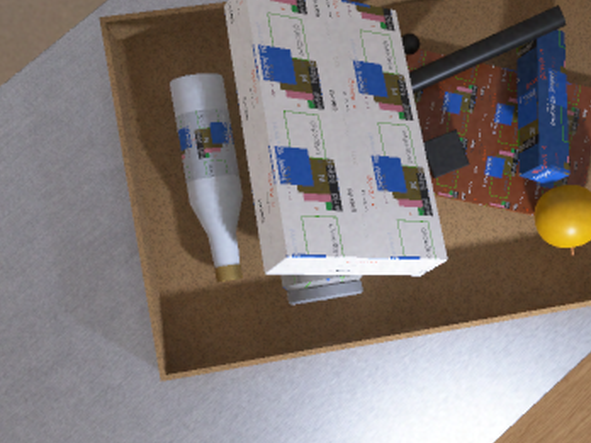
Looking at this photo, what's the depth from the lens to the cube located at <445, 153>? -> 42.0 inches.
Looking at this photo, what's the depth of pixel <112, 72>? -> 41.2 inches.
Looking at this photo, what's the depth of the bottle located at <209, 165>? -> 41.5 inches.
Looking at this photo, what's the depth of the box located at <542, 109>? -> 41.4 inches.
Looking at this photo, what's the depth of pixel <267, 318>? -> 43.4 inches.
